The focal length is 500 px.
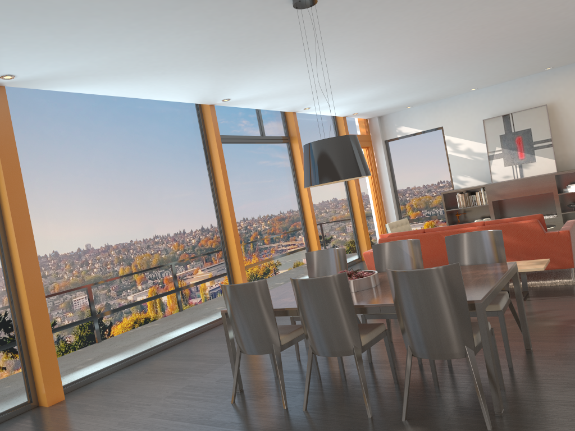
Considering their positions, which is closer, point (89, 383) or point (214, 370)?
point (214, 370)

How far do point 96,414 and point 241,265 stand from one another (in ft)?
10.9

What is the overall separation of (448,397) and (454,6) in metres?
3.74

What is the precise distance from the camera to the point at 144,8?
3754mm

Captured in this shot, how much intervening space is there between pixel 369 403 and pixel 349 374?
2.72ft

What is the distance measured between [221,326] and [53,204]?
2.81 meters

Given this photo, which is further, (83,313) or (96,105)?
(96,105)

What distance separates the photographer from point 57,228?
17.5 ft

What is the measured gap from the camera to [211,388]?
4.45 m

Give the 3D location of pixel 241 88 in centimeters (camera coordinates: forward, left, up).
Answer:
(669, 62, 165)

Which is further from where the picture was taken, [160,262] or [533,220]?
[160,262]

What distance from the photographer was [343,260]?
4971 millimetres

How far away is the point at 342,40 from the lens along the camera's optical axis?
5.42 metres

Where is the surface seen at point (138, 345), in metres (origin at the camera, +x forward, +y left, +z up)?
(5.94, 1.77, -1.60)

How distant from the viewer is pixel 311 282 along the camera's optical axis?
3400 mm

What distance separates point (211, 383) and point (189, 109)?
4.10 metres

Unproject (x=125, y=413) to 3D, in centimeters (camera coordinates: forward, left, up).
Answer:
(422, 137, -172)

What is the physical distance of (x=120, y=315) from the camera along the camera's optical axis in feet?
19.0

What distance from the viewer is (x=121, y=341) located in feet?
18.9

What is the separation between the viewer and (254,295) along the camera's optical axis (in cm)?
378

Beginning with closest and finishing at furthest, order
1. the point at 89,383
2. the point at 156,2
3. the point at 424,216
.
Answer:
the point at 156,2 < the point at 89,383 < the point at 424,216

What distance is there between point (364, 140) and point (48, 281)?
7913 mm

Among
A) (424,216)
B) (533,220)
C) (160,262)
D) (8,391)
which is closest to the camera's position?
(8,391)
